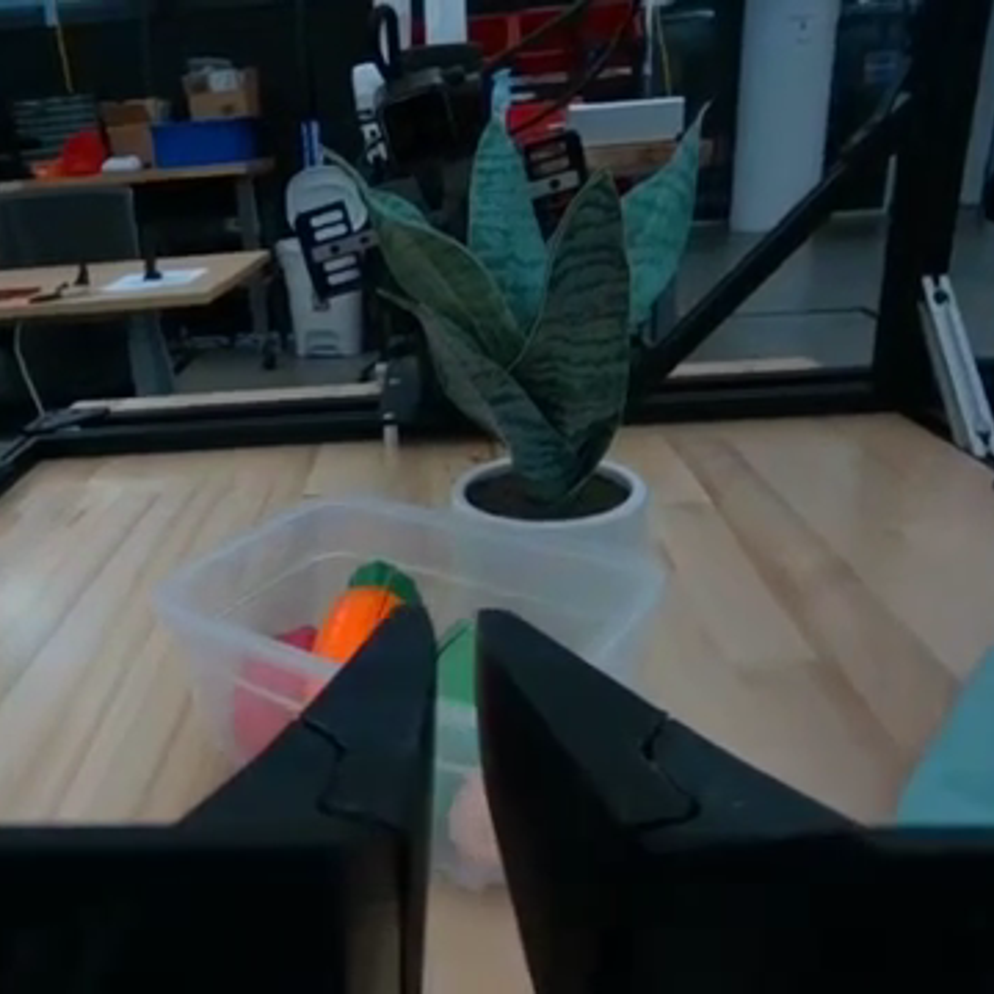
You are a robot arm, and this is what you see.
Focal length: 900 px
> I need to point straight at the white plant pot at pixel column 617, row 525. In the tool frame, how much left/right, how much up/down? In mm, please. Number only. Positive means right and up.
(99, -92)
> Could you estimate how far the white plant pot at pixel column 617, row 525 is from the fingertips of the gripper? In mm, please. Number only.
311
